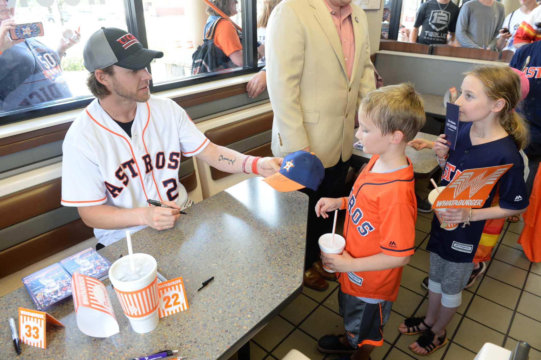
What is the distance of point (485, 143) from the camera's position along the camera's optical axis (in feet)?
4.92

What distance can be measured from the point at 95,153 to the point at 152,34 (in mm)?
1145

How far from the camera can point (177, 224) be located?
56.9 inches

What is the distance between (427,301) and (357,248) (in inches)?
47.1

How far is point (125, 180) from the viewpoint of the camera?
1.59 meters

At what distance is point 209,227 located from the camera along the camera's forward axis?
1.41m

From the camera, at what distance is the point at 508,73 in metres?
1.48

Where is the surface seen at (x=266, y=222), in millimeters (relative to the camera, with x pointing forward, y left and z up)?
(1446, 17, -177)

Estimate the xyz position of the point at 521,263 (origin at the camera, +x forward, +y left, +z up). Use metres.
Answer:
(2.62, -1.89, -0.63)

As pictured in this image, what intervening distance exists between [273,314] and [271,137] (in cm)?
189

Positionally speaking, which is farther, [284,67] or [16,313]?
[284,67]

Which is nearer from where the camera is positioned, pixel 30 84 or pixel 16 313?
pixel 16 313

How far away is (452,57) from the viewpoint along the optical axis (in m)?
3.76

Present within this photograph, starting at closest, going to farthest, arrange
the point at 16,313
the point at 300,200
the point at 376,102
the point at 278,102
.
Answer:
1. the point at 16,313
2. the point at 376,102
3. the point at 300,200
4. the point at 278,102

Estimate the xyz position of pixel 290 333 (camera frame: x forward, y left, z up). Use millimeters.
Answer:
(2014, -118, -885)

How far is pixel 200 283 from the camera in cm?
113

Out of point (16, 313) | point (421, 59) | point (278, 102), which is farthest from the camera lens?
point (421, 59)

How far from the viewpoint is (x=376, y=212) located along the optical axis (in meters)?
1.32

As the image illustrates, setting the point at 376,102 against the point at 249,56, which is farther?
the point at 249,56

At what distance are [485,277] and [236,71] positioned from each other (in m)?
2.42

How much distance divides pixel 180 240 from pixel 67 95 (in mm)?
1218

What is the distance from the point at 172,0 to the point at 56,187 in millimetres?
1562

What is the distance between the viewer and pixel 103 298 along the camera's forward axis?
99 centimetres
